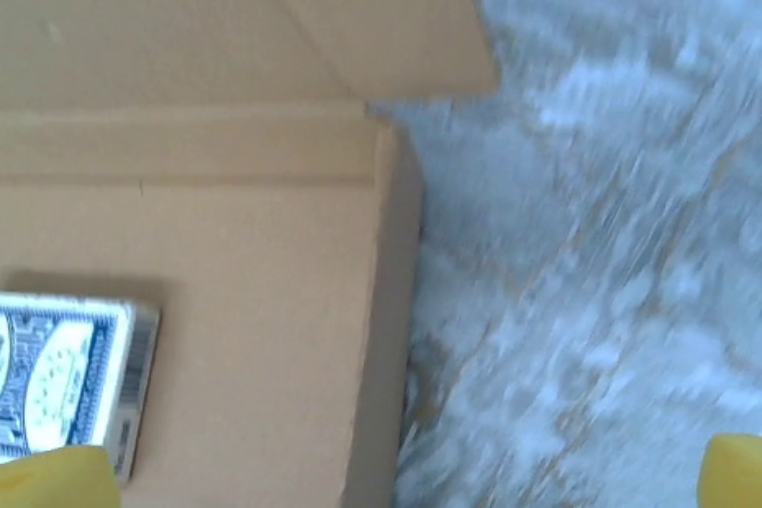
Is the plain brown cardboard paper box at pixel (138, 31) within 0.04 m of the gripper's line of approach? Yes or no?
No.
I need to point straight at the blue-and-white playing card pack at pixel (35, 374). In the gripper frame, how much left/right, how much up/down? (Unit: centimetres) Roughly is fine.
Aligning the claw with the blue-and-white playing card pack at pixel (35, 374) in the tool frame takes 14 cm left and 8 cm down.
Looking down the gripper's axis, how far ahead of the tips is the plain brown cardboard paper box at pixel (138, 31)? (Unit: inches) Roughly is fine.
4 in in the pointing direction.
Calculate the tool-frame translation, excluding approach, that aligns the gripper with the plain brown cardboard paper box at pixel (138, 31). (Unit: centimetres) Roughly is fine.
To center the plain brown cardboard paper box at pixel (138, 31) on the tool axis, the gripper moves 7 cm left and 5 cm up.
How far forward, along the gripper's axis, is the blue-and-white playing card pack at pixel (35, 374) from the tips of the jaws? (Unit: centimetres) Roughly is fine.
The blue-and-white playing card pack at pixel (35, 374) is 12 cm ahead.
